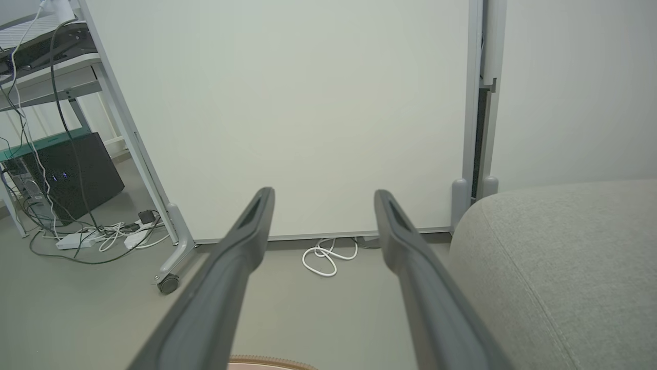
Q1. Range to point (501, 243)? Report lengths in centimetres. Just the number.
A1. 34

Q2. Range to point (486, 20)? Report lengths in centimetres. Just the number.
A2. 54

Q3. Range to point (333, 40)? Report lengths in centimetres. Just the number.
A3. 60

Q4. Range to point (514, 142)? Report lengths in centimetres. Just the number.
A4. 64

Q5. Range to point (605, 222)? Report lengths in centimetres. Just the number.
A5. 29

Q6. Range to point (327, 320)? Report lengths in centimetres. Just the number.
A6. 65

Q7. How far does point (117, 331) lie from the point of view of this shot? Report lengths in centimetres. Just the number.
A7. 72

